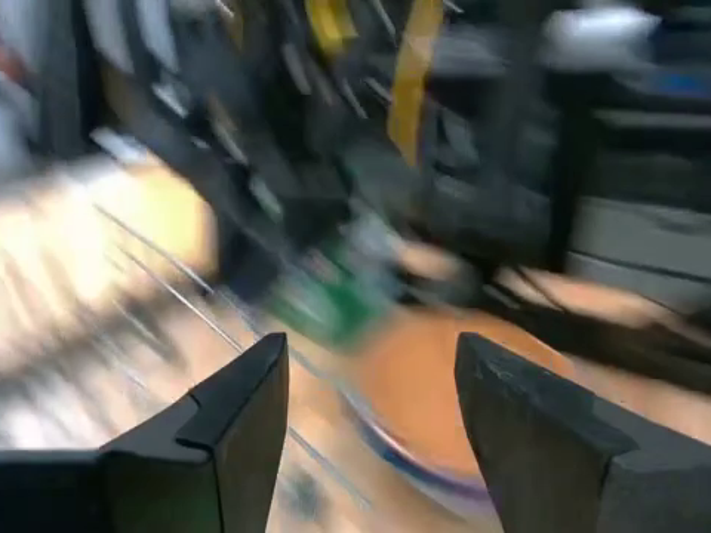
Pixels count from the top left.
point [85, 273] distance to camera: 28 inches
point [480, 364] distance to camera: 4 inches
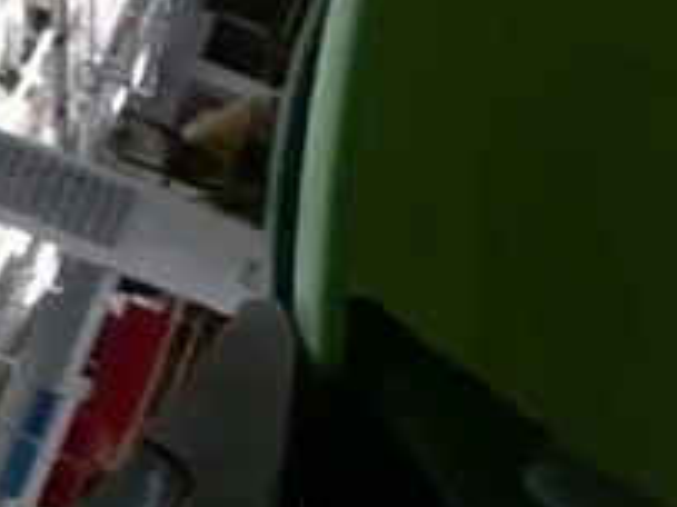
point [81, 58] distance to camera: 206 inches
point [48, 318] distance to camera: 199 inches
